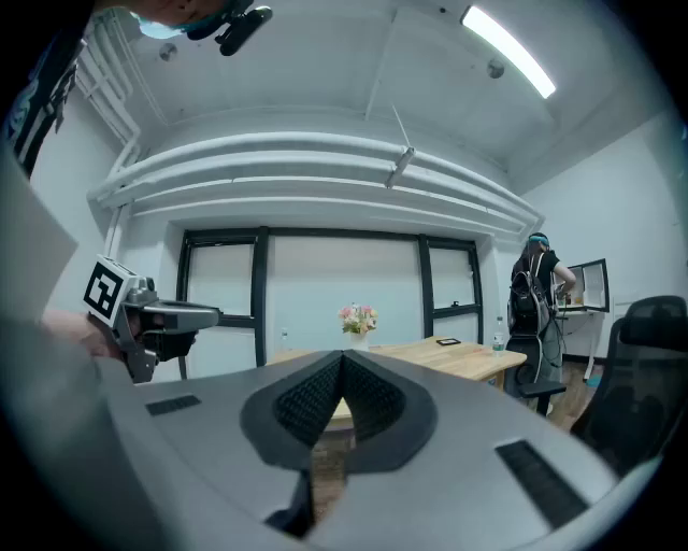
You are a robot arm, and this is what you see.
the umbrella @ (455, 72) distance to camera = Not found
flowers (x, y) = (359, 319)
